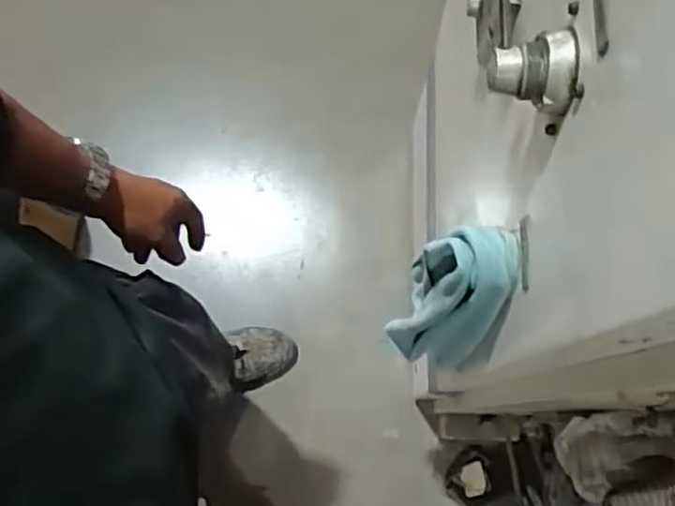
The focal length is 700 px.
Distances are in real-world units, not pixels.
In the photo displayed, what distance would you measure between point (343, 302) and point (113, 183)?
873 mm

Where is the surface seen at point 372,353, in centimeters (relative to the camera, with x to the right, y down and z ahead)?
(7.0, 20.1, 138.7)

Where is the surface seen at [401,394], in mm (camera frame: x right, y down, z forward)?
(126, 279, 1366)

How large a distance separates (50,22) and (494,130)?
3.704 feet

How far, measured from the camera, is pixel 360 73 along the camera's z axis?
1.38m

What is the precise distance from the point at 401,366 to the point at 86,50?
3.599ft

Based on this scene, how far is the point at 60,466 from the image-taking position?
33.8 centimetres

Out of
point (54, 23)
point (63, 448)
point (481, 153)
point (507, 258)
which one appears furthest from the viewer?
point (54, 23)

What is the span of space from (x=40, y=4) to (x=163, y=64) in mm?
329

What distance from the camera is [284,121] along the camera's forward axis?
4.997 ft

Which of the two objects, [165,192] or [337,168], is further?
[337,168]

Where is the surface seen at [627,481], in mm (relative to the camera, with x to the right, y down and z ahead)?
(336, 264, 804)

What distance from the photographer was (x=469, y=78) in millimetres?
1294

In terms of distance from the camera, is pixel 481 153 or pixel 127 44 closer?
pixel 481 153

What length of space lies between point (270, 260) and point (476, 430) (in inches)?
21.13

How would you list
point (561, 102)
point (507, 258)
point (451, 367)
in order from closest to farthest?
point (561, 102) < point (507, 258) < point (451, 367)

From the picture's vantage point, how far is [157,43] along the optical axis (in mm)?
1726

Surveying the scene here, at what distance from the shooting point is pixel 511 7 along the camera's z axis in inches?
24.65

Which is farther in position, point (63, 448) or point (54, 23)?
point (54, 23)

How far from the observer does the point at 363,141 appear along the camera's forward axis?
1.47 meters

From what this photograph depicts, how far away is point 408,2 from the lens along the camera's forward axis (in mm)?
1854

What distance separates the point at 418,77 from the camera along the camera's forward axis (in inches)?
52.47

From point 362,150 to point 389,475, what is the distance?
0.67m
